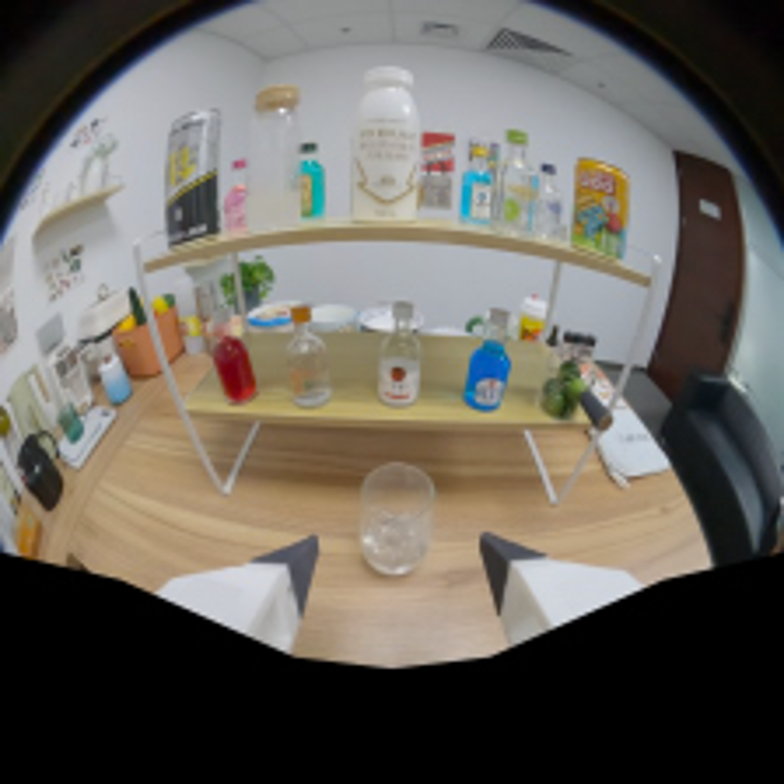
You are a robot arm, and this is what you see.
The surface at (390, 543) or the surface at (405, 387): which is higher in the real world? The surface at (405, 387).
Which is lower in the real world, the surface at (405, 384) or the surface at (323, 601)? The surface at (323, 601).
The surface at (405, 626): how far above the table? 0.0 cm.
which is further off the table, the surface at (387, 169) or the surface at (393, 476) The surface at (387, 169).
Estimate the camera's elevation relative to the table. 34.1 cm.
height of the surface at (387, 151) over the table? 38.5 cm.
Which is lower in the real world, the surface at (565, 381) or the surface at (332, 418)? The surface at (332, 418).
